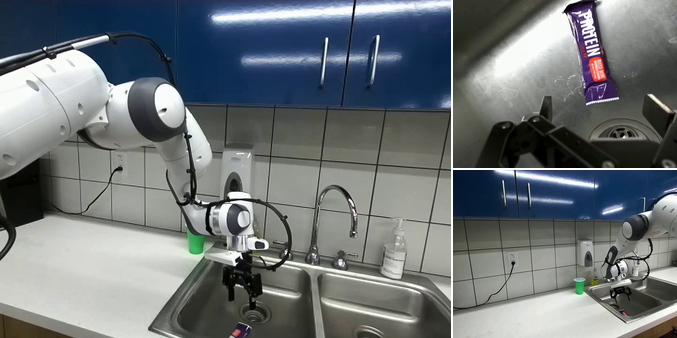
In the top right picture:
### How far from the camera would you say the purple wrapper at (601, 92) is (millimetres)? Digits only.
246

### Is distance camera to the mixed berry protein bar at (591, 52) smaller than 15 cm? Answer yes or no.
No

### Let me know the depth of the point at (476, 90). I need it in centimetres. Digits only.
30.0

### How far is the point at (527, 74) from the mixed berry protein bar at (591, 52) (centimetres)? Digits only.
11.2

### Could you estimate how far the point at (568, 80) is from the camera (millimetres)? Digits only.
266

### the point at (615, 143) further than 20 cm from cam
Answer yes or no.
No

